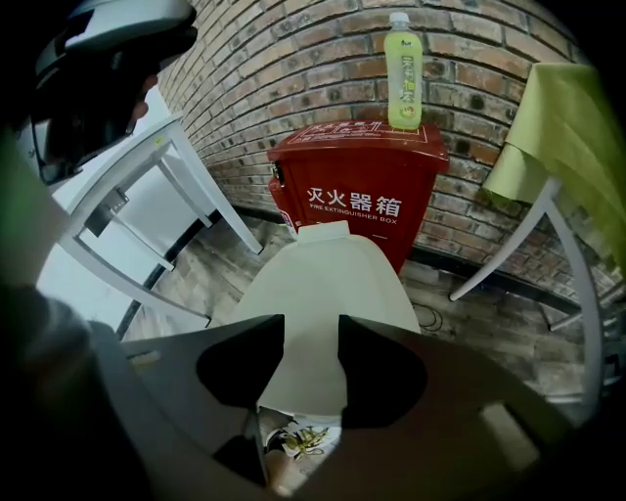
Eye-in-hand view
Q1. Give the depth of the spot at pixel (299, 197) relative to the camera. Reply in plain English.
A1. Roughly 38.7 centimeters.

Q2. What's the camera's distance to the spot at pixel (368, 201)? Reply in plain English.
A2. About 28.3 centimeters from the camera.

Q3. Need the closer of the red fire extinguisher box and the spot at pixel (362, 232) to the camera. Reply in plain English.
A3. That's the red fire extinguisher box.

